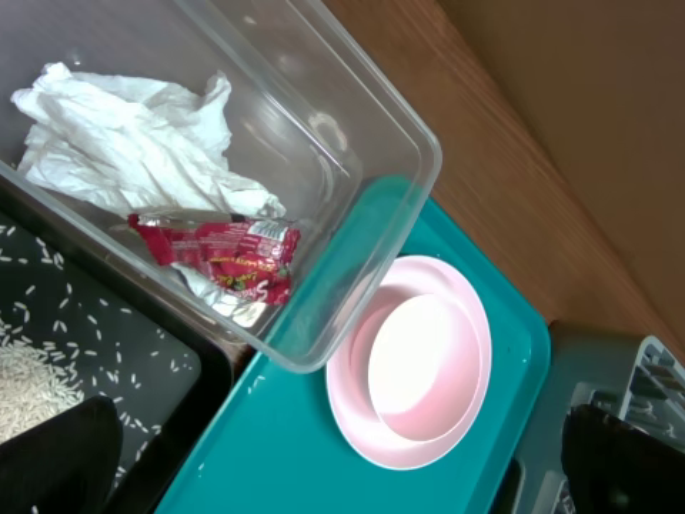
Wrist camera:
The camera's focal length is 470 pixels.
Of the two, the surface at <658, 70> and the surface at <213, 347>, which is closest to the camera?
surface at <213, 347>

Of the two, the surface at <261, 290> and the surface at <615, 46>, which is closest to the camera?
surface at <261, 290>

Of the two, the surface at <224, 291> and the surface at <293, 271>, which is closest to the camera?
surface at <224, 291>

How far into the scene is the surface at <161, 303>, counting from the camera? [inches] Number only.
12.4

